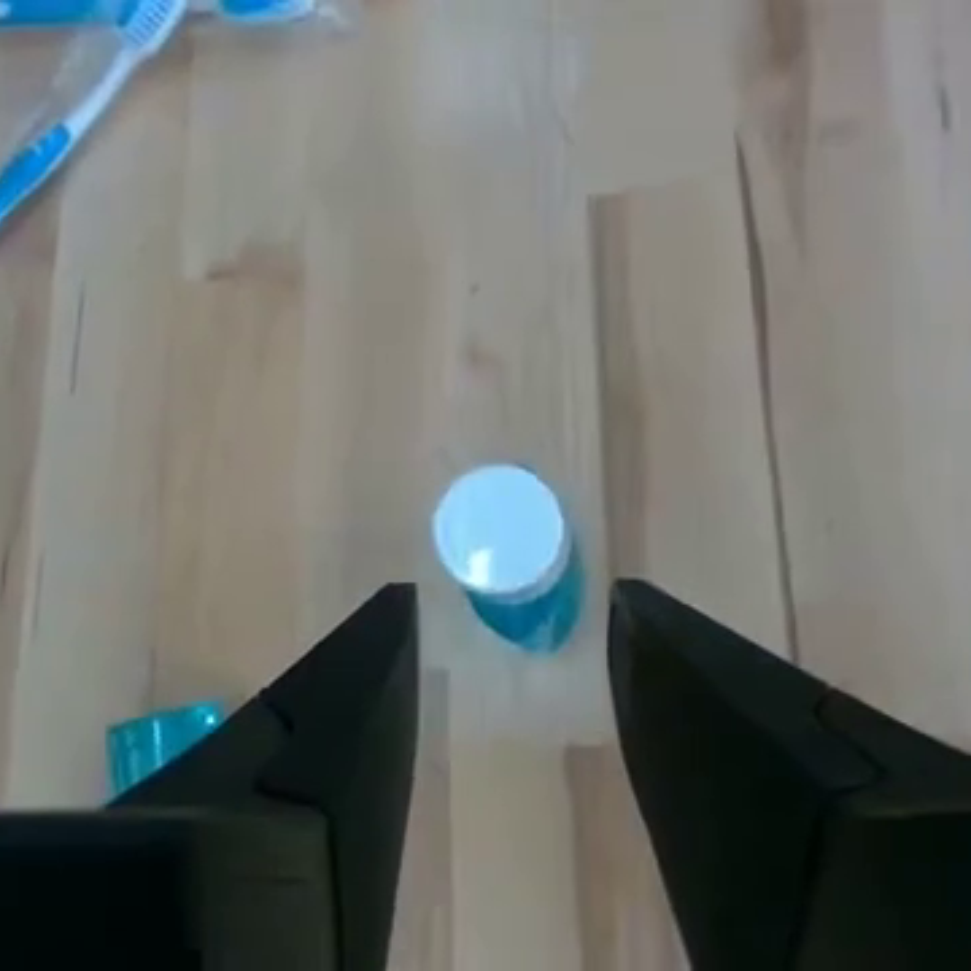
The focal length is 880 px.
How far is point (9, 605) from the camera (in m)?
0.27
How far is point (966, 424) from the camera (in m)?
0.22
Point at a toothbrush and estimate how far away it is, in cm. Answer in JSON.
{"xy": [33, 157], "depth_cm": 29.2}
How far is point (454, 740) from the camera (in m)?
0.23
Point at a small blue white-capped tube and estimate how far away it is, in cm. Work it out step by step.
Pixel: (500, 527)
Opposite edges: (466, 593), (567, 521)
Apparent size = sqrt((567 - 466)**2 + (593 - 521)**2) = 124 px
Actual size ~ 2.1 cm
Depth = focal length * actual size / apparent size = 880 * 2.1 / 124 = 14.9 cm
